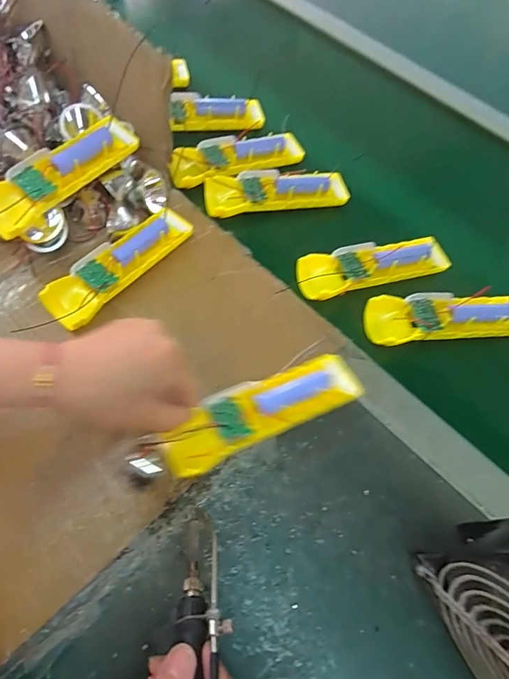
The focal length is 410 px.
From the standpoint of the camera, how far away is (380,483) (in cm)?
34.3

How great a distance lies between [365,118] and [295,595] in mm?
655

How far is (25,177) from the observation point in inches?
13.82

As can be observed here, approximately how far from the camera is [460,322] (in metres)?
0.403

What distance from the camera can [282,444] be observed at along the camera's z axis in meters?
0.350

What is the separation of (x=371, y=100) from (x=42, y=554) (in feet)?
2.368

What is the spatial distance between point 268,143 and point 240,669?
50.6 centimetres

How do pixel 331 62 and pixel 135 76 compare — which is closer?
pixel 135 76

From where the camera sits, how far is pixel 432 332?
1.297ft

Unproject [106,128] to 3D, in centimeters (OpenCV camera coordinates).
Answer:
(-14.0, -19.7, 38.5)

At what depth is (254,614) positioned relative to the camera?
0.289m

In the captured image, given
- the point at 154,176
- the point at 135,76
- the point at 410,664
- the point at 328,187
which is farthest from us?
the point at 328,187

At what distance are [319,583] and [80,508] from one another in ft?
0.636

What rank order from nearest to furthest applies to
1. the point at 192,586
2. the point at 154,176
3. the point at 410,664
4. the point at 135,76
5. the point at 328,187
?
the point at 192,586 → the point at 410,664 → the point at 135,76 → the point at 154,176 → the point at 328,187

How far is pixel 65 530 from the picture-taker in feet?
0.958

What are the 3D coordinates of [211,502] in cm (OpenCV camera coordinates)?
(-3.6, 13.4, 32.2)

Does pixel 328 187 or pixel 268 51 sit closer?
pixel 328 187

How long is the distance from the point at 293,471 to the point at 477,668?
0.171 m

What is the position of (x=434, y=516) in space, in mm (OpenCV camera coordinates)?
(143, 144, 333)

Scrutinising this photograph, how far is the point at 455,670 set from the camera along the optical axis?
0.929 ft

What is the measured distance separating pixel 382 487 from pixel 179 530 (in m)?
0.171

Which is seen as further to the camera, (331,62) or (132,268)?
(331,62)

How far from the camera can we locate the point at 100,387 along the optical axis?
0.241 m
